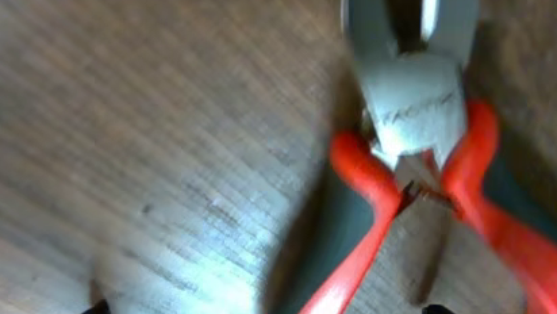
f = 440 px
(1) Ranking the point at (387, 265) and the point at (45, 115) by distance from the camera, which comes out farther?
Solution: the point at (387, 265)
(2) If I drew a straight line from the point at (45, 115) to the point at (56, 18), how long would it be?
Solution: about 0.6 inches
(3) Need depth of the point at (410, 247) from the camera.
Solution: about 3.6 inches
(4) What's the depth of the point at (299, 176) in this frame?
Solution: about 3.1 inches
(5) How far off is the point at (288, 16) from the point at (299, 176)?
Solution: about 1.1 inches
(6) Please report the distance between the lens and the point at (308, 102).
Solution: about 2.9 inches
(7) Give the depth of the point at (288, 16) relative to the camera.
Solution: about 2.6 inches
